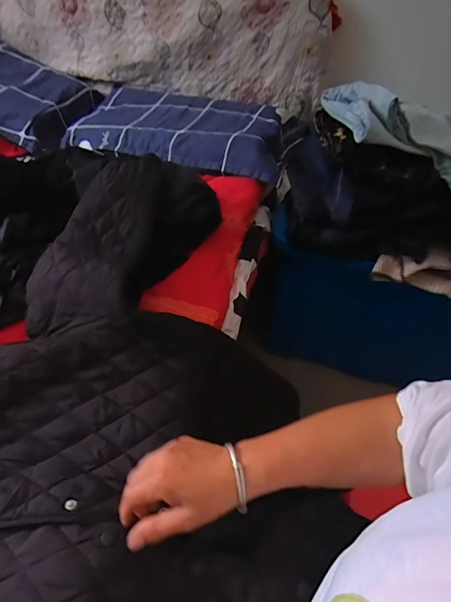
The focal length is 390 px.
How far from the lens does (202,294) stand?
0.68m

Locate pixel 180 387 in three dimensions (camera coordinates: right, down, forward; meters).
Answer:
(-0.059, 0.114, 0.511)

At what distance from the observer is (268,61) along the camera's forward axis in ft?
3.49

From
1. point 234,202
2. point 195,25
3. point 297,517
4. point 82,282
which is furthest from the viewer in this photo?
point 195,25

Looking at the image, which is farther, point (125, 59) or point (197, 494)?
point (125, 59)

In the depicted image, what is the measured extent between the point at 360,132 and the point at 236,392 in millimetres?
517

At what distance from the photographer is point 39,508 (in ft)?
1.27

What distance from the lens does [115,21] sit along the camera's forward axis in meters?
1.11

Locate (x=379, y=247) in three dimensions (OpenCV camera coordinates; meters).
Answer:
(0.334, -0.117, 0.836)

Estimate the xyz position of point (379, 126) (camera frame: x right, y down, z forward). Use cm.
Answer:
(27.3, -30.7, 68.0)

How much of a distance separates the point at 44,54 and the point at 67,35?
0.397ft

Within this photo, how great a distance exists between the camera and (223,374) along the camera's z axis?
557 mm

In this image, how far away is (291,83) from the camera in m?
1.09

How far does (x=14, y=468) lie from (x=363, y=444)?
371 millimetres

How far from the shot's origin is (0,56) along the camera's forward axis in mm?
1180

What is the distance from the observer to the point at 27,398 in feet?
1.53

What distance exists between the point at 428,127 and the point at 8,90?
1.11 metres

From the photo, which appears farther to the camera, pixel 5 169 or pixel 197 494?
pixel 5 169

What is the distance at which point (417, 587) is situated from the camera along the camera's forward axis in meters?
0.22

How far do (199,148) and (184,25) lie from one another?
381mm

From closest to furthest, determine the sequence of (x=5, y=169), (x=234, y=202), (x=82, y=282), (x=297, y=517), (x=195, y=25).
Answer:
(x=297, y=517) → (x=82, y=282) → (x=5, y=169) → (x=234, y=202) → (x=195, y=25)

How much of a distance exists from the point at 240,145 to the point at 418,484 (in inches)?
32.94

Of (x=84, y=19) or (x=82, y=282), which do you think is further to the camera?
(x=84, y=19)
